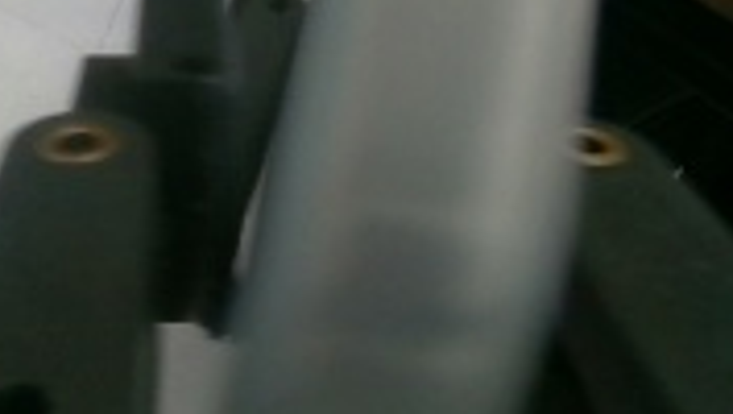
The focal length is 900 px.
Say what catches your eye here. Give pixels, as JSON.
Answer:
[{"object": "pale phone case", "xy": [441, 10]}]

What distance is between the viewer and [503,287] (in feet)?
0.25

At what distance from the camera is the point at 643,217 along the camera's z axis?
0.08m

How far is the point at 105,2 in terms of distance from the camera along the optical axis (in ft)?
1.06

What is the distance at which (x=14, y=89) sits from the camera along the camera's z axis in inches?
11.01

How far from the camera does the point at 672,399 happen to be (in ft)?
0.20

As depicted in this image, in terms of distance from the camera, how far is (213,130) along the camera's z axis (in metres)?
0.08
